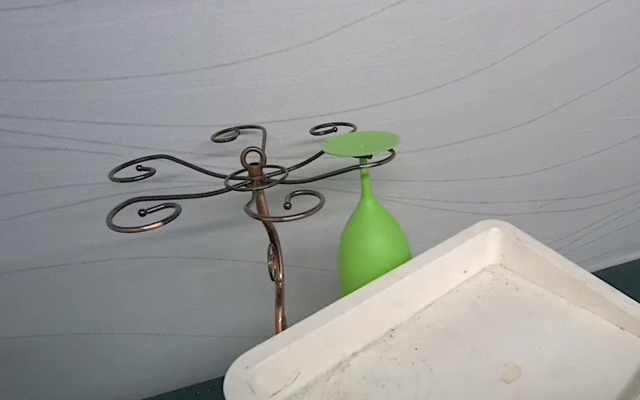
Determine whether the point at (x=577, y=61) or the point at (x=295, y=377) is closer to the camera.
point at (x=295, y=377)
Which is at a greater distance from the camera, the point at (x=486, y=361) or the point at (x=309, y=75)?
point at (x=309, y=75)
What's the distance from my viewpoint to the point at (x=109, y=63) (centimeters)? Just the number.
53.7
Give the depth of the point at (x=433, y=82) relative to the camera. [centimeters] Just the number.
58.2
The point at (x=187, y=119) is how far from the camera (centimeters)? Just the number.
56.6
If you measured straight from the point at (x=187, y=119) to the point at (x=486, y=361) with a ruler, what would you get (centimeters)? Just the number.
41.1
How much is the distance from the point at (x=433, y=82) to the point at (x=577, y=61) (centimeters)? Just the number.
21.8
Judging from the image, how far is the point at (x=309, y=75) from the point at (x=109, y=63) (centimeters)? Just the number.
19.4
